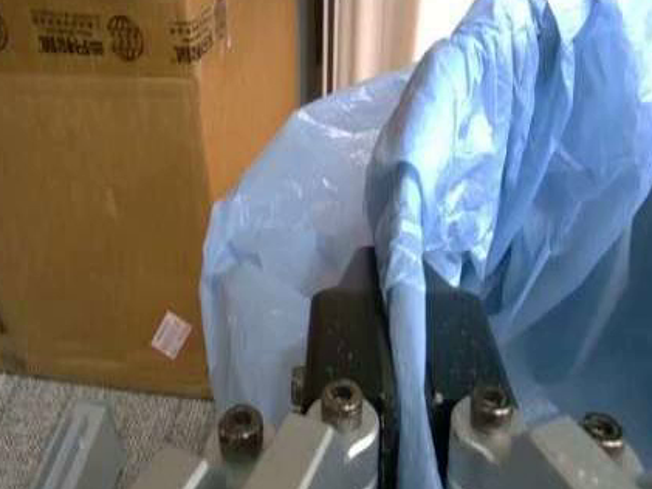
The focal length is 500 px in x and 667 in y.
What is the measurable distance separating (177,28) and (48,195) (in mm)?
178

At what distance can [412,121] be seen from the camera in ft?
0.394

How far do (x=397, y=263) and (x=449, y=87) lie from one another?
4.4 cm

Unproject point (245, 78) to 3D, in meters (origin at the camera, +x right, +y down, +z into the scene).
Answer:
(-0.076, -0.119, 0.494)

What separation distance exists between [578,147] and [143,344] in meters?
0.470

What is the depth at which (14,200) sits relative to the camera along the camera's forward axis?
462 mm

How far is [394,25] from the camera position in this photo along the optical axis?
0.643 metres

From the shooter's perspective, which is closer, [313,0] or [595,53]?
[595,53]

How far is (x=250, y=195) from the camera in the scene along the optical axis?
18.4 cm

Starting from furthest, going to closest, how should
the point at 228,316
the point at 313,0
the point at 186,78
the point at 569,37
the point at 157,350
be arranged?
the point at 313,0, the point at 157,350, the point at 186,78, the point at 228,316, the point at 569,37

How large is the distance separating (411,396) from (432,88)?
0.199 ft

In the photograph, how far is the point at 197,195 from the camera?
43.9 centimetres

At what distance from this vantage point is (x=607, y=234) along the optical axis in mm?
180

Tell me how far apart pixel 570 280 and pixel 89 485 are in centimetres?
40.4

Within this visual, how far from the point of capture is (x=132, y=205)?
17.73 inches

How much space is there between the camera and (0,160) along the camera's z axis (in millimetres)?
442

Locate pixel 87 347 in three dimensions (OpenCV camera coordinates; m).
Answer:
(-0.255, 0.083, 0.547)

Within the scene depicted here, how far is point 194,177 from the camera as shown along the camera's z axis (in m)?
0.431

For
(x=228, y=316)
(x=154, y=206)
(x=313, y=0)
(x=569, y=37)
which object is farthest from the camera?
(x=313, y=0)

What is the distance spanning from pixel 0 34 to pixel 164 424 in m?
0.317

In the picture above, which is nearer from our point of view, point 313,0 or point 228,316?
point 228,316

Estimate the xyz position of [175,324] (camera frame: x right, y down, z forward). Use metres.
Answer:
(-0.151, 0.061, 0.513)

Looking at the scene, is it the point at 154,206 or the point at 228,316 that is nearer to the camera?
the point at 228,316
